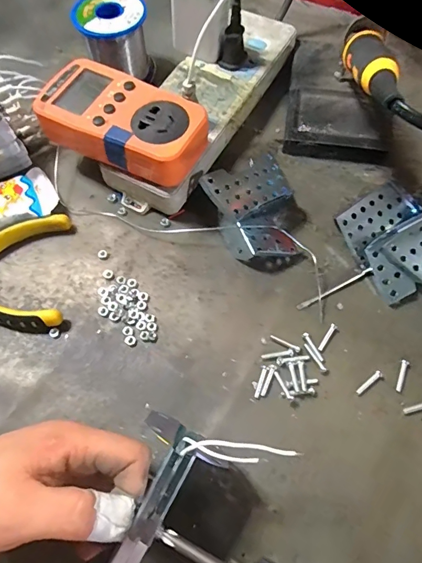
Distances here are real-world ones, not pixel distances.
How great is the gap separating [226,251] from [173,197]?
0.195 ft

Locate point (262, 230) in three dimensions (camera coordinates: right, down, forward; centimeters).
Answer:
(4.0, -3.9, 32.5)

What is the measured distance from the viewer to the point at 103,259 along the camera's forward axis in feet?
1.070

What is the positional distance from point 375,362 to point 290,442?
8.3cm

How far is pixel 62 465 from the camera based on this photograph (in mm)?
197

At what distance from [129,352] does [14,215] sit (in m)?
0.147

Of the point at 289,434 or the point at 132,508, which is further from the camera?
the point at 289,434

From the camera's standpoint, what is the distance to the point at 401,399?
0.927ft

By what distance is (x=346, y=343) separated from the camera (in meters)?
0.299

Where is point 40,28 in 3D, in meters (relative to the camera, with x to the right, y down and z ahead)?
(-0.193, -0.287, 0.465)

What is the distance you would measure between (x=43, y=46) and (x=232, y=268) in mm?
357

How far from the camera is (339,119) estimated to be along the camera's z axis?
0.377 metres

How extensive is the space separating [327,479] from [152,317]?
15.9 cm

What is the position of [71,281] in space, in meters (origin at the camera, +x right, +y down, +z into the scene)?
(-0.110, 0.000, 0.318)

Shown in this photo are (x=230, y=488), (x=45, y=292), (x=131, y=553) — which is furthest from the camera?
(x=45, y=292)

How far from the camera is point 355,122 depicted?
14.72 inches

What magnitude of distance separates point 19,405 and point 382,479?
243mm

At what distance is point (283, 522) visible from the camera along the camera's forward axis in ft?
0.812

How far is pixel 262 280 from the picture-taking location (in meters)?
0.318

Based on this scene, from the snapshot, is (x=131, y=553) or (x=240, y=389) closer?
(x=131, y=553)

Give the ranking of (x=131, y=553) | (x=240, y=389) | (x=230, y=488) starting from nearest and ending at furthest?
(x=131, y=553), (x=230, y=488), (x=240, y=389)

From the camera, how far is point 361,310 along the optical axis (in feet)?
1.018

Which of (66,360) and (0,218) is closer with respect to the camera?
(66,360)
